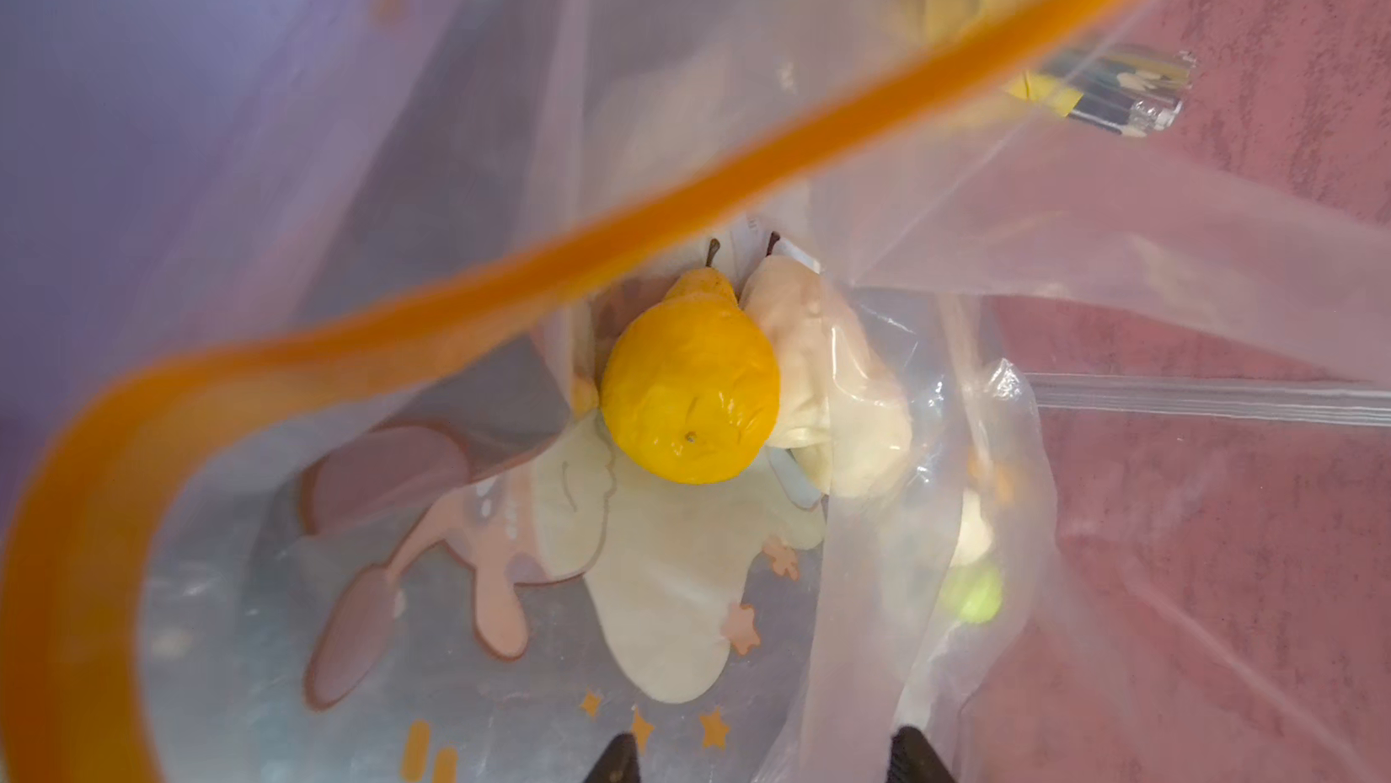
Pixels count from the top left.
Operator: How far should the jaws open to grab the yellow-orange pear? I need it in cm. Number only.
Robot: 6.9
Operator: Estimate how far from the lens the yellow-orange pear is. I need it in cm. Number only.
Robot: 20.8
